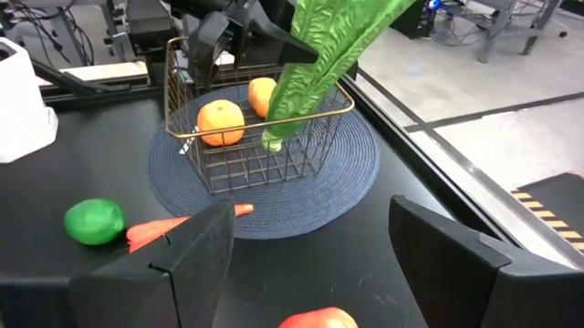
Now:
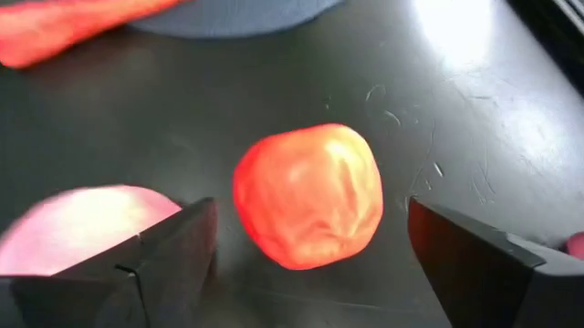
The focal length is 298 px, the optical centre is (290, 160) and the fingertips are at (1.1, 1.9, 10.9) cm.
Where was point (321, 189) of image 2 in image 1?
out of view
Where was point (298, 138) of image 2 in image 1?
[311, 317]
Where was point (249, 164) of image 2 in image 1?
out of view
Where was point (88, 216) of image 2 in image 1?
out of view
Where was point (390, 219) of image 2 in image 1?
out of view
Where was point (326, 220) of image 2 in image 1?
out of view
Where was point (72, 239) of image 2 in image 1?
out of view
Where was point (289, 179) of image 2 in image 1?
out of view
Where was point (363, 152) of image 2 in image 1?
[350, 326]
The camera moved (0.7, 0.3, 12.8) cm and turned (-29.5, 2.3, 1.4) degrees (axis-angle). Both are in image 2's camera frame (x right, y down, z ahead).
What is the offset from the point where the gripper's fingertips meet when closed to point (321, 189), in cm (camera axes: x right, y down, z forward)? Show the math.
In image 1: out of view, so can't triangulate
Depth ≈ 12.1 cm
Right of the camera = (x - centre x) · depth / focal length = (321 - 290) · 12.1 / 298 = 1.3 cm
Down from the camera = (y - centre y) · depth / focal length = (189 - 160) · 12.1 / 298 = 1.2 cm
Offset = (right, down, depth) - fingertips = (1.3, 1.2, 12.1) - (1.1, 1.9, 10.9) = (0.2, -0.7, 1.2) cm
Between the fingers? maybe
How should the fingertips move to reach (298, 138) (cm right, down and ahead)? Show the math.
In image 1: (311, 317)
Lens distortion: small, but there's too little parallax to triangulate reliably
Depth ≈ 12.9 cm
Right of the camera = (x - centre x) · depth / focal length = (298 - 290) · 12.9 / 298 = 0.3 cm
Down from the camera = (y - centre y) · depth / focal length = (138 - 160) · 12.9 / 298 = -1.0 cm
Offset = (right, down, depth) - fingertips = (0.3, -1.0, 12.9) - (1.1, 1.9, 10.9) = (-0.8, -2.9, 2.0) cm
Between the fingers? no
